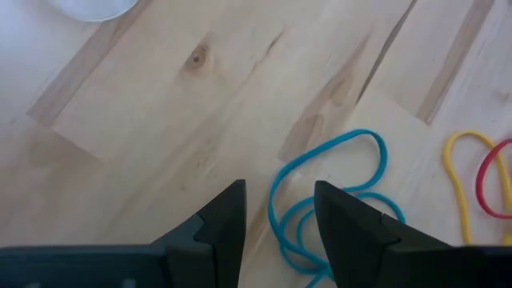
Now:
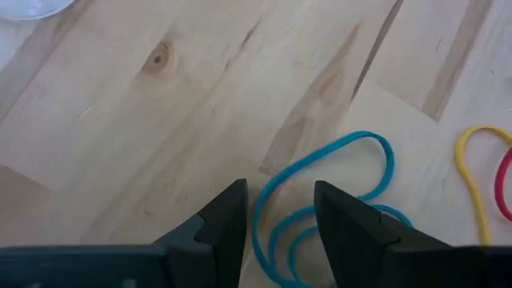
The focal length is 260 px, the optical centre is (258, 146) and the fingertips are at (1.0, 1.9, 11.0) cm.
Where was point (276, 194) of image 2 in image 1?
[289, 178]
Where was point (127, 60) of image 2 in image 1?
[171, 58]
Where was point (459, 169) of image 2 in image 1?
[446, 167]
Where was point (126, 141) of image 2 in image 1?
[166, 126]
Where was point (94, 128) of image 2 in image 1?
[141, 114]
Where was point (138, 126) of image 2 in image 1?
[177, 115]
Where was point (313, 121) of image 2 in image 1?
[323, 118]
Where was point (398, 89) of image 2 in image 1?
[396, 96]
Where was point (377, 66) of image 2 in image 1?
[381, 73]
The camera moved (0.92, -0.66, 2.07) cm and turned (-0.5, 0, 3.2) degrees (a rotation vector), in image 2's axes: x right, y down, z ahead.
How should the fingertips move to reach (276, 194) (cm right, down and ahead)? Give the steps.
Same point in image 1: (289, 178)
Lens distortion: small
With the camera's turn undone = (289, 178) rotated by (0.5, 0, -3.2) degrees = (291, 174)
Disparity in y = 174 - 194 = -20 px
Pixels from centre = 174 - 146 = 28 px
Depth = (focal length * move down - pixels from centre * move ahead) / disparity = (260 * (-0.66) - 28 * 2.07) / (-20) = (-171.6 - 57.96) / (-20) = -229.56 / (-20) = 11.5 cm
Right of the camera = (x - centre x) * depth / focal length = (276 - 258) * 11.5 / 260 = 0.8 cm
Down from the camera = (y - centre y) * depth / focal length = (194 - 146) * 11.5 / 260 = 2.1 cm
Offset = (right, down, depth) - fingertips = (0.8, 2.1, 11.5) - (1.0, 1.9, 11.0) = (-0.2, 0.2, 0.5) cm
Between the fingers? yes
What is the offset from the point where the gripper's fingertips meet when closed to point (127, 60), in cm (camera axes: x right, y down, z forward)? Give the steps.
Same point in image 1: (171, 58)
Lens distortion: small
With the camera's turn undone = (171, 58) rotated by (0.5, 0, -3.2) degrees = (166, 60)
Disparity in x = 166 - 127 = 39 px
Pixels from centre = 166 - 258 = -92 px
Depth = (focal length * move right - pixels from centre * move ahead) / disparity = (260 * 0.92 - (-92) * 2.07) / 39 = (239.2 - (-190.44)) / 39 = 429.64 / 39 = 11.0 cm
Right of the camera = (x - centre x) * depth / focal length = (127 - 258) * 11.0 / 260 = -5.5 cm
Down from the camera = (y - centre y) * depth / focal length = (60 - 146) * 11.0 / 260 = -3.6 cm
Offset = (right, down, depth) - fingertips = (-5.5, -3.6, 11.0) - (1.0, 1.9, 11.0) = (-6.5, -5.5, 0.0) cm
Between the fingers? no
